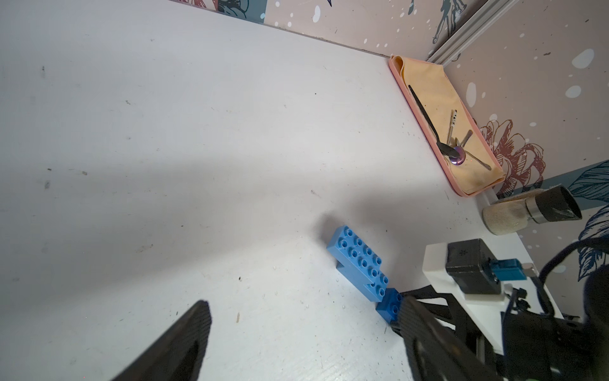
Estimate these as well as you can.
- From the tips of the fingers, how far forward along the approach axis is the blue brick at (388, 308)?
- 0.11 m
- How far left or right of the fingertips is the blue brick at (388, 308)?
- 0.11 m to the right
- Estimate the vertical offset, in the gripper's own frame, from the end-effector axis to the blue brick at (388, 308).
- 0.16 m down
